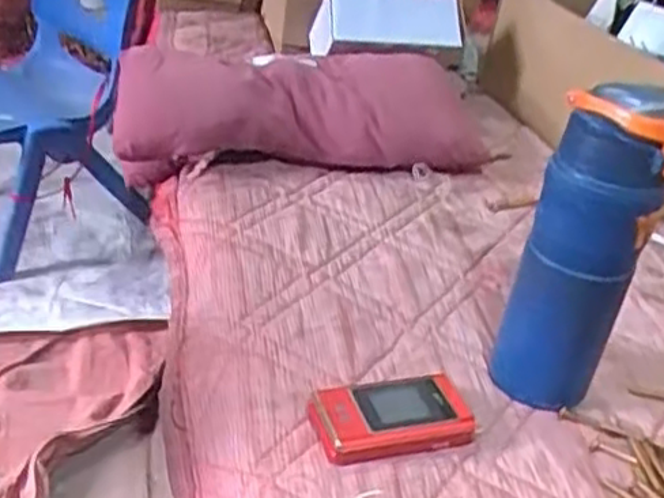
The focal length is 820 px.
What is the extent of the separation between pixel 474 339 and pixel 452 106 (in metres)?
0.417

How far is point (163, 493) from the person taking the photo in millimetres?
1059

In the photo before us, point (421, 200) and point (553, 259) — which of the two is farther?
point (421, 200)

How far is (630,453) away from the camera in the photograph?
55.6cm

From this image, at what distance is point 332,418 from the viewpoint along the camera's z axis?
1.719 feet

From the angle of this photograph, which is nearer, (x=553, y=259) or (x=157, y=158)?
(x=553, y=259)

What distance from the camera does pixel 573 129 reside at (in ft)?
1.678

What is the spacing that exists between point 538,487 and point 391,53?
564mm

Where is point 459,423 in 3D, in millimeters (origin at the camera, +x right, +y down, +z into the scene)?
(84, 115, 541)

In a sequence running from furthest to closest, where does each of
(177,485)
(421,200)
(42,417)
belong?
(42,417) > (421,200) > (177,485)

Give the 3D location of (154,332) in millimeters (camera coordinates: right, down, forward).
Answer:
(-276, 130, 1275)

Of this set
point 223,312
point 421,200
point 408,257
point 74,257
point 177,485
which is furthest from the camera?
point 74,257

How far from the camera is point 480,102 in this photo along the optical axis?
1.099m

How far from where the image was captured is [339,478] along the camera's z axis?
0.502 m

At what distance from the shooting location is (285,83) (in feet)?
2.747

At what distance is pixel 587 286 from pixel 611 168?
8.3 centimetres

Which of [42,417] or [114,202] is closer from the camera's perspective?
[42,417]

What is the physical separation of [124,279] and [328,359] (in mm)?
849

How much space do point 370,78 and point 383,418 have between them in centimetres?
46.1

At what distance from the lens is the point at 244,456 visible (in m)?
0.519

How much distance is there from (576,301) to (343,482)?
0.197 m

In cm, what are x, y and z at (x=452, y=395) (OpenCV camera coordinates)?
(8.1, 9.9, 55.5)

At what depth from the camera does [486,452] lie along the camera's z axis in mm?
541
